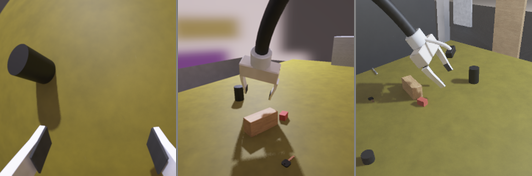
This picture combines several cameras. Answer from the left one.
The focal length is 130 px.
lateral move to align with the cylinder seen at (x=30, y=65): left 9.1 cm
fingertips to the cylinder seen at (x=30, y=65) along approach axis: 6.3 cm
